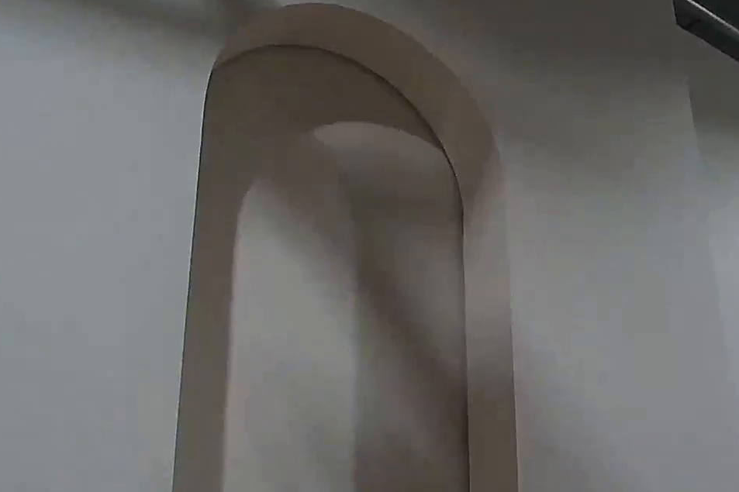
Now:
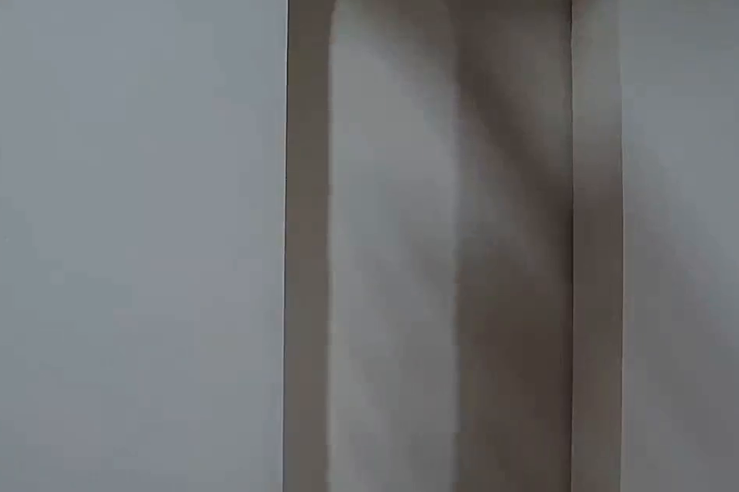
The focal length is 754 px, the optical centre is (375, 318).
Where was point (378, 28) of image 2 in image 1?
[282, 228]
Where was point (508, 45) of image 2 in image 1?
[404, 248]
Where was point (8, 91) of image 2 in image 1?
out of view
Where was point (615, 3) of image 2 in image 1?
[502, 213]
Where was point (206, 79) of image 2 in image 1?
[111, 255]
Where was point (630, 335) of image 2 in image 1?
out of view
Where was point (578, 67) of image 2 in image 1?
[470, 271]
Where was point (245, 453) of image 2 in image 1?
out of view
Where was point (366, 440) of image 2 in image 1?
out of view
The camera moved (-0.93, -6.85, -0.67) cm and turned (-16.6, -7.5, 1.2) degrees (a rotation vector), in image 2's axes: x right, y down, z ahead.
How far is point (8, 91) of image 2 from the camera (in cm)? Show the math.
Same point in image 1: out of view, so can't triangulate
Estimated depth ≈ 119.5 cm
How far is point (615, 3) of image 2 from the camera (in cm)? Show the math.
Same point in image 1: (502, 213)
Lens distortion: too large to triangulate
Estimated depth ≈ 172.1 cm
